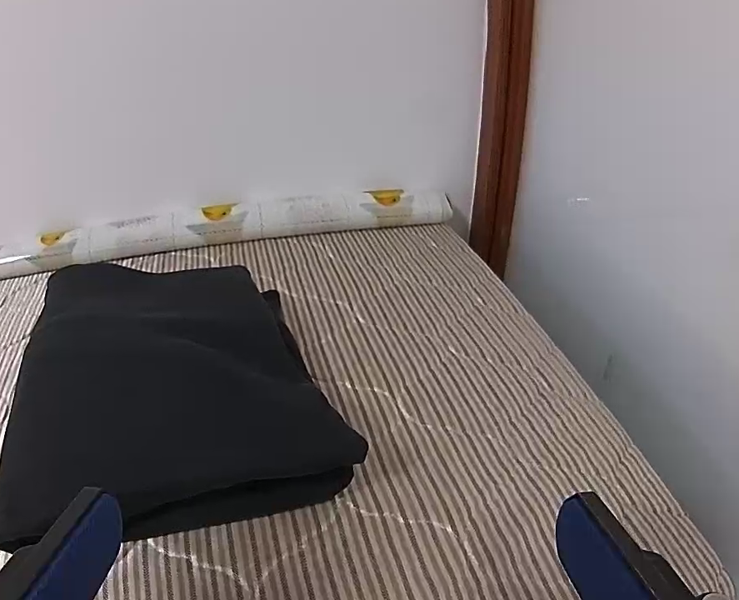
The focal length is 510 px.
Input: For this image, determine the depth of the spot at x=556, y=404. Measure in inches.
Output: 19
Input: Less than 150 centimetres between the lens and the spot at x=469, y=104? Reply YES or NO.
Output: YES
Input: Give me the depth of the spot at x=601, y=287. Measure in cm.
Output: 64
